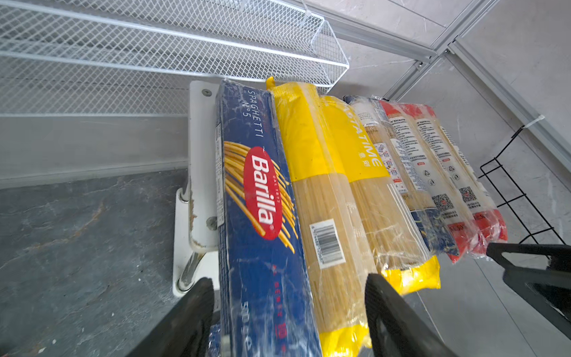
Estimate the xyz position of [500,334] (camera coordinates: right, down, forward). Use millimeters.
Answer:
(567, 380, 615)

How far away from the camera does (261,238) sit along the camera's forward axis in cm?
17.7

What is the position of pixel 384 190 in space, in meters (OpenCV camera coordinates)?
(0.123, 0.012, 0.281)

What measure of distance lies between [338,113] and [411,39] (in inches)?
15.83

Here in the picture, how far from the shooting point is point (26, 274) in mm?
402

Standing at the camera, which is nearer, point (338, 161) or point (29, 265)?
point (338, 161)

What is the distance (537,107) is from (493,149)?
115mm

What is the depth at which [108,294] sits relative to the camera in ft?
1.423

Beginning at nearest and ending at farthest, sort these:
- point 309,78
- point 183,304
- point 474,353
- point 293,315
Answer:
point 183,304 < point 293,315 < point 309,78 < point 474,353

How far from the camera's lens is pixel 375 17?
449mm

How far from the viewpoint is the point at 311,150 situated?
255 mm

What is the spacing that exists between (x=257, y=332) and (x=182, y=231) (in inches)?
14.50

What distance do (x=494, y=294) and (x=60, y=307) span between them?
0.951 meters

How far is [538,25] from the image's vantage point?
0.452 metres

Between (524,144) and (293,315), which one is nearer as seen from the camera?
(293,315)

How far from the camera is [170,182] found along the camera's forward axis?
0.567 metres

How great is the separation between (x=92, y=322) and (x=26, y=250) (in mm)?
163

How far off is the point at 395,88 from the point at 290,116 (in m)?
0.594

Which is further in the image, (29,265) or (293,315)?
(29,265)

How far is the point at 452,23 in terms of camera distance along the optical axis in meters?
0.551

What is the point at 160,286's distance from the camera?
0.469 metres

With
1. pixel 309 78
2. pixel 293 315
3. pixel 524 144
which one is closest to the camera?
pixel 293 315

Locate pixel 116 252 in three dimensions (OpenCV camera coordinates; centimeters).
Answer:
(-32.8, 13.2, 46.4)
